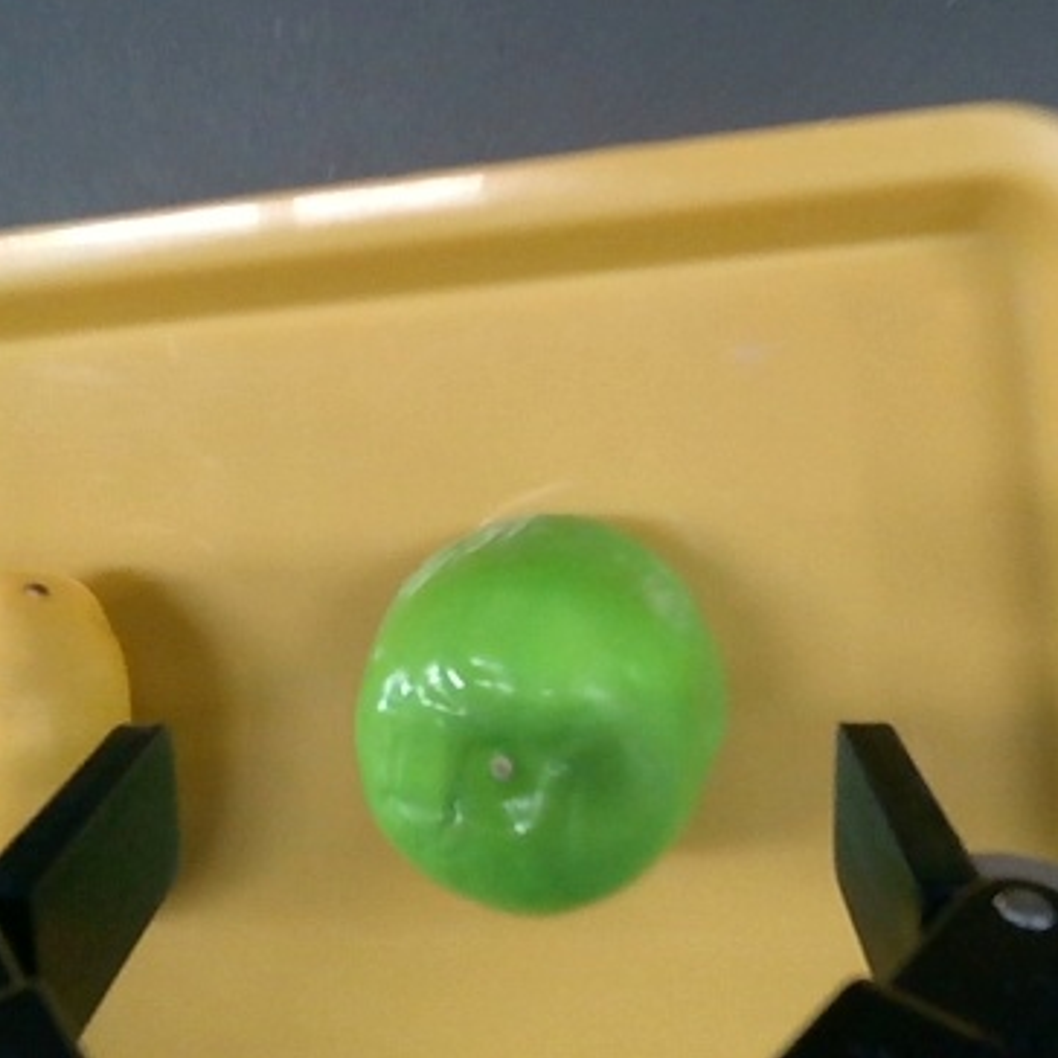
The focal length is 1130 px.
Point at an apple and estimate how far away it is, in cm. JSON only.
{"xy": [539, 710], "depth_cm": 19.6}
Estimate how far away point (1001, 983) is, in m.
0.093
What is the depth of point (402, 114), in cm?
26.6
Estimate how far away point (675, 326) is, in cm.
25.7
